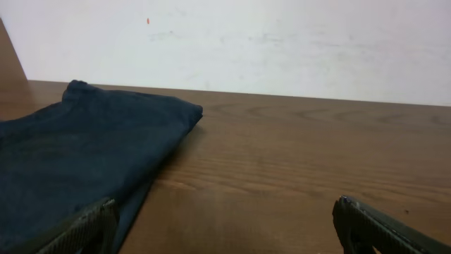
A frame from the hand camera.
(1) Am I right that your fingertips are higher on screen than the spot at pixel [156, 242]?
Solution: yes
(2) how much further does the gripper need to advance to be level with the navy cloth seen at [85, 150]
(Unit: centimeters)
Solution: 15.1
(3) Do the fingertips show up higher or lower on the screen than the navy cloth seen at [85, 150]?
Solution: lower
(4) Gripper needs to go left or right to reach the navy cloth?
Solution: left
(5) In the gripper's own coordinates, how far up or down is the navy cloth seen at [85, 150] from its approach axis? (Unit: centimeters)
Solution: 6.6 down
